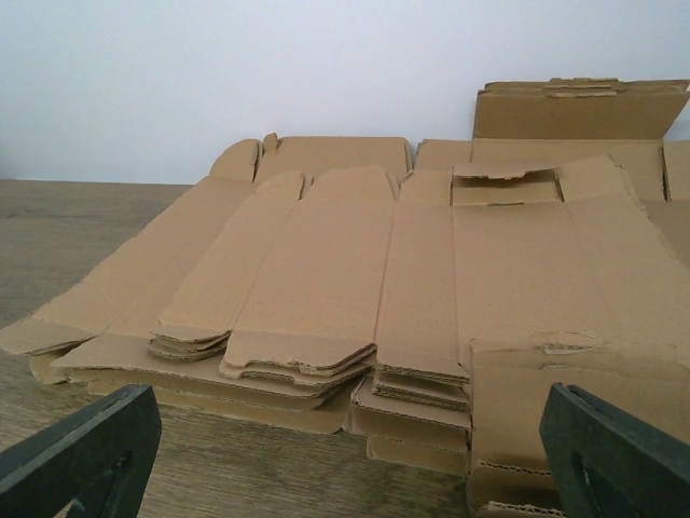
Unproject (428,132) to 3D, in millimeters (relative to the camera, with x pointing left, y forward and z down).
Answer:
(-94, 461, -139)

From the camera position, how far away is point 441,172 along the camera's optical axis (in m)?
0.397

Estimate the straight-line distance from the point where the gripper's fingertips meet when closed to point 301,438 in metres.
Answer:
0.140

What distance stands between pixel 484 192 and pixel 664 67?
0.209 m

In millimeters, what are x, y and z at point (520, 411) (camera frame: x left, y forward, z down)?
(-75, 176, 64)

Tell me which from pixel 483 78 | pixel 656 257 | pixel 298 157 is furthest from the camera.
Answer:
pixel 298 157

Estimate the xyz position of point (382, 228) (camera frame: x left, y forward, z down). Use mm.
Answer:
(-32, 346, -25)

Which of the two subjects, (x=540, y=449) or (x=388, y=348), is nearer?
(x=540, y=449)

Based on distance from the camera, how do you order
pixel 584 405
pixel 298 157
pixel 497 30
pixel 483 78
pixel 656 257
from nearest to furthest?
pixel 584 405
pixel 656 257
pixel 497 30
pixel 483 78
pixel 298 157

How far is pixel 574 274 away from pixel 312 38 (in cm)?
33.3

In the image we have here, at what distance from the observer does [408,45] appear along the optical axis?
41.4 cm

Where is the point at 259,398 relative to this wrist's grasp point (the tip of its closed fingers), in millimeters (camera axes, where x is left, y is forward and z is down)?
(42, 107, 33)

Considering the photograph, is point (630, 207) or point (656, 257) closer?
point (656, 257)

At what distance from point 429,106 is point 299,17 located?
0.522 feet

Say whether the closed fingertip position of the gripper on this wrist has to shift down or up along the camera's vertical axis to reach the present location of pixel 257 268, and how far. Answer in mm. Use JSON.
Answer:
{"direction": "up", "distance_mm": 28}

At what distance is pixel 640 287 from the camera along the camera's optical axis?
25.7 cm

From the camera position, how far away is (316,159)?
460 mm

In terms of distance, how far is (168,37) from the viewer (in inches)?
17.65

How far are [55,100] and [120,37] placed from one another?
0.135 m

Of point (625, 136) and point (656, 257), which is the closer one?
point (656, 257)

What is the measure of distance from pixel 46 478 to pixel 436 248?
0.286m

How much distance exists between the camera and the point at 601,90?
1.272 ft

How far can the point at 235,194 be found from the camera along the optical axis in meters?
0.457

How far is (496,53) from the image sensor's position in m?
0.404

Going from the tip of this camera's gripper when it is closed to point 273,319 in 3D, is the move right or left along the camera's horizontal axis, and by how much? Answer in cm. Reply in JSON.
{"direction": "left", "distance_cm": 4.5}

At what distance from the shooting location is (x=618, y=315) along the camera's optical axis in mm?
245

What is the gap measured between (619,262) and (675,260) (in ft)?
0.101
